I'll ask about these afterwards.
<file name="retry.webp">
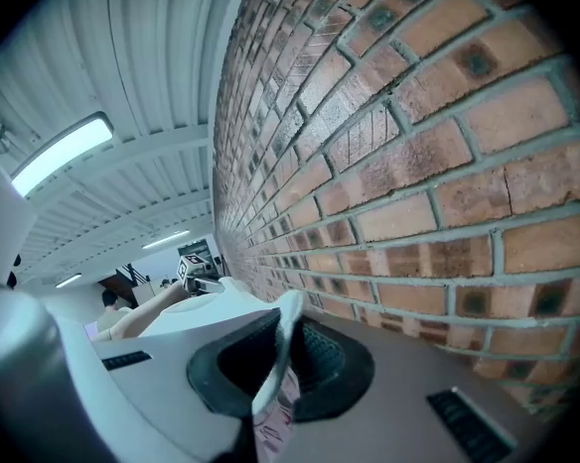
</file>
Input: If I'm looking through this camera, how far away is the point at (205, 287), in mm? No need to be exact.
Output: 353 mm.
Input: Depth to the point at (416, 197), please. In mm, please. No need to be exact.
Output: It's roughly 146 mm from the lens.
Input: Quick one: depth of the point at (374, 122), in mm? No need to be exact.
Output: That's 154 mm.
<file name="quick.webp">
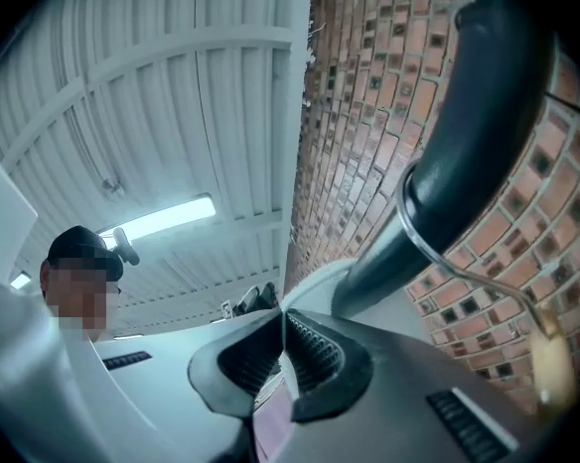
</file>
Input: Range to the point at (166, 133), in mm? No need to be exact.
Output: It's 831 mm away.
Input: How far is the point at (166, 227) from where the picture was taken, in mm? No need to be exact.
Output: That's 958 mm.
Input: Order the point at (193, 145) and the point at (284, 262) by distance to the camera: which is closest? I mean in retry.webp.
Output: The point at (284, 262) is closer.
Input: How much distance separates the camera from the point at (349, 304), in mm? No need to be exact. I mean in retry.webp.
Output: Close to 299 mm.
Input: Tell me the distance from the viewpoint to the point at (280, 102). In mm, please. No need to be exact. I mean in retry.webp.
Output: Depth: 276 mm.
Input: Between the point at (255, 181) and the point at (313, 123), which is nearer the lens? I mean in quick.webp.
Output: The point at (313, 123) is closer to the camera.
